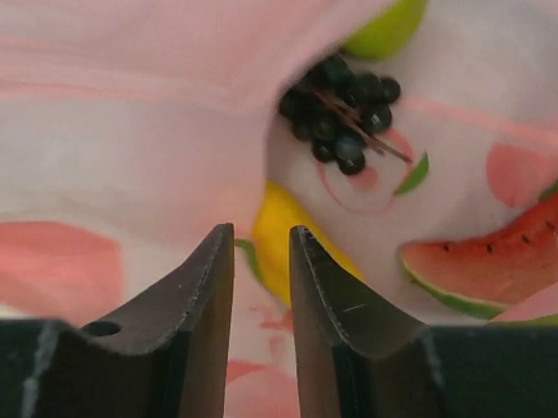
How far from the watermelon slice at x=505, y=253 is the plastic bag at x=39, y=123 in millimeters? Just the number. 314
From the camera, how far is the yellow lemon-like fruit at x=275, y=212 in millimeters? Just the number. 322
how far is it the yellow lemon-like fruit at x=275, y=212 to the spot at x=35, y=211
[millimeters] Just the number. 158
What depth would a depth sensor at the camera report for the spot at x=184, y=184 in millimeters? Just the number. 341
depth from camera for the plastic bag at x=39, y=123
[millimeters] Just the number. 340
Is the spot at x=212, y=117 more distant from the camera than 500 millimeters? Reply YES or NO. NO
